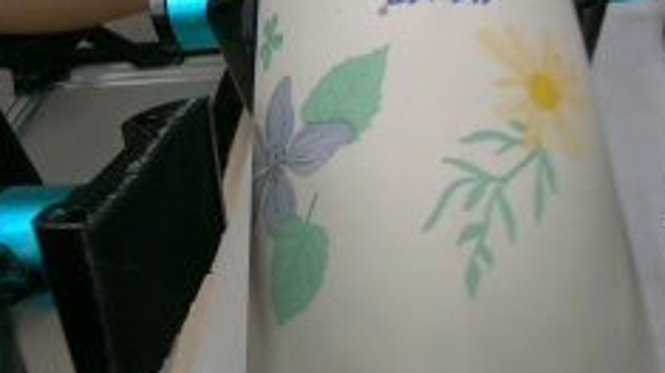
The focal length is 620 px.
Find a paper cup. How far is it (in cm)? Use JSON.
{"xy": [454, 360], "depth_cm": 6.9}
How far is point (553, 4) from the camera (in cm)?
8.7
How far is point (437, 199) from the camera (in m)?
0.07
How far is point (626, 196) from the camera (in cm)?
27.0
